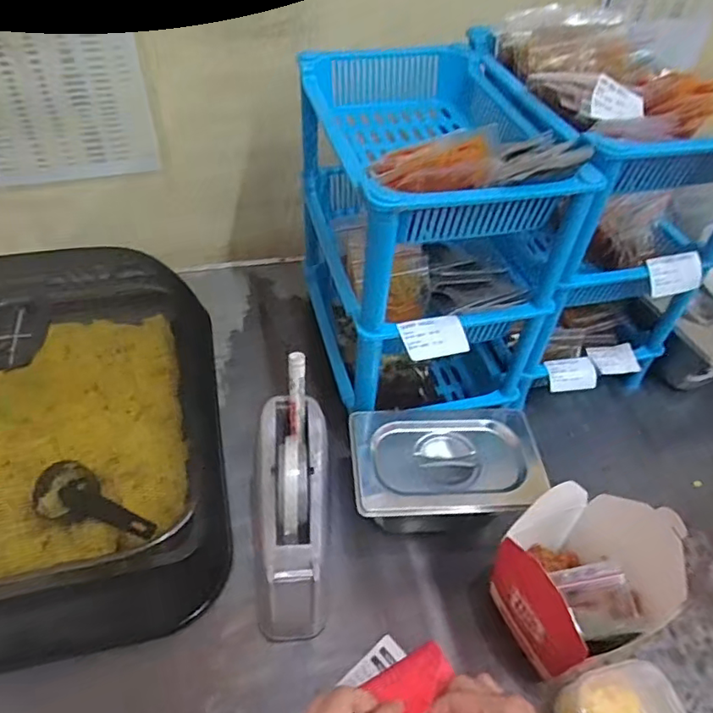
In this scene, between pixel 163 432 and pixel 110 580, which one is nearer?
pixel 110 580

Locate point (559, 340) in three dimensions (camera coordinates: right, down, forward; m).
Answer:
(0.246, -0.019, 0.691)

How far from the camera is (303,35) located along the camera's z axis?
2.324ft

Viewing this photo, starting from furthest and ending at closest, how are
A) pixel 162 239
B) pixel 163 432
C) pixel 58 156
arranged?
pixel 162 239
pixel 58 156
pixel 163 432

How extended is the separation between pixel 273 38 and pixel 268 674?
2.261 ft

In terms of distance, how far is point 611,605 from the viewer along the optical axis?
44.6 centimetres

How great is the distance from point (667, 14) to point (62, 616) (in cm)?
100.3

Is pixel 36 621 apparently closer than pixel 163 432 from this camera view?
Yes

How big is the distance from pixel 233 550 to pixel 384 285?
0.301 meters

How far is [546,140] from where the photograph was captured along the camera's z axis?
464mm

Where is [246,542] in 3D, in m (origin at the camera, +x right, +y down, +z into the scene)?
(-0.109, 0.184, 0.563)

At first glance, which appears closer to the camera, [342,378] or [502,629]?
[502,629]

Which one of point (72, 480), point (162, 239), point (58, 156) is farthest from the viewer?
point (162, 239)

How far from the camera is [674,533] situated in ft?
1.386

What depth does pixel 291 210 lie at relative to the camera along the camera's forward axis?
0.842m

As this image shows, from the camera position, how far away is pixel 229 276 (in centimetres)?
83.4

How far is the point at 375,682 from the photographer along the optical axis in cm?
39.4

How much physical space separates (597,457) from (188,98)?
65.5 cm

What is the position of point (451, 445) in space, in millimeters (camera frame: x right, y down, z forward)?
(90, 85, 539)

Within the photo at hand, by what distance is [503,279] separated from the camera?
578 mm

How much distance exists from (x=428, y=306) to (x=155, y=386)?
32.5 cm

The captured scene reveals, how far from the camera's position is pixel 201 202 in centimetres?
80.9

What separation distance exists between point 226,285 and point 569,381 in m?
0.481
